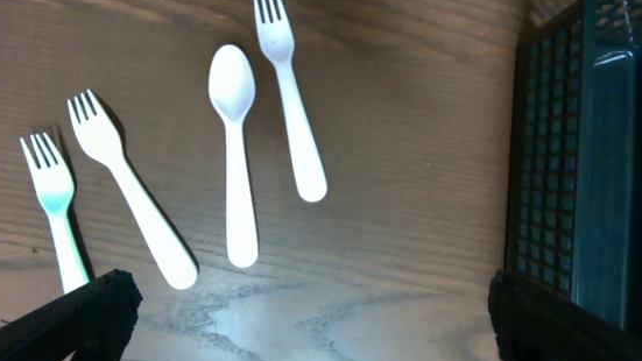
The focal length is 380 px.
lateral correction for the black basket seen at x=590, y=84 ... Right 16.3 centimetres.
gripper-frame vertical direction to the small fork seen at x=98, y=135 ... Down.
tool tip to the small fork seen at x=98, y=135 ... 23.3 centimetres.
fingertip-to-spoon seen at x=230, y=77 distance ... 20.9 centimetres.
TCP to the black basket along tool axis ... 14.4 centimetres.
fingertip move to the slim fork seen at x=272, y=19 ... Left 2.8 centimetres, up 4.2 centimetres, forward 22.8 centimetres.
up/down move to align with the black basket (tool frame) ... Up 1.5 centimetres.
